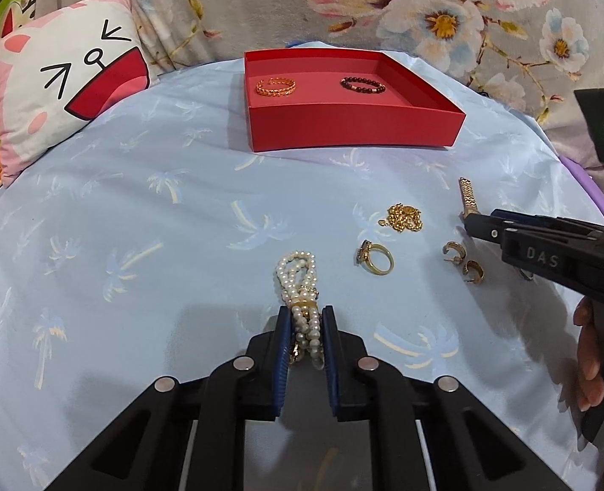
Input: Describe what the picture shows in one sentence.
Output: A black gripper holds a bundled strand of white pearl-like beads over a light blue patterned cloth, with gold jewelry nearby and a red tray behind.
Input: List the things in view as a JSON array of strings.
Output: ["black gripper", "strand of white beads", "gold ring", "gold chain", "pair of gold hoop earrings", "gold watch-like band", "red tray", "gold bracelet", "dark beaded bracelet", "cushion with a cartoon face", "floral fabric", "light blue patterned cloth", "second black gripper tool", "hand"]
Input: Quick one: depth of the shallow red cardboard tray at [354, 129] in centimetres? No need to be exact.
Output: 23cm.
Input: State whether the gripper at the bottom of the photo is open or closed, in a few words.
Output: Closed on an object
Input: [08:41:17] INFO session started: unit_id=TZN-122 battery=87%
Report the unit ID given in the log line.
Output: The unit ID is TZN-122.
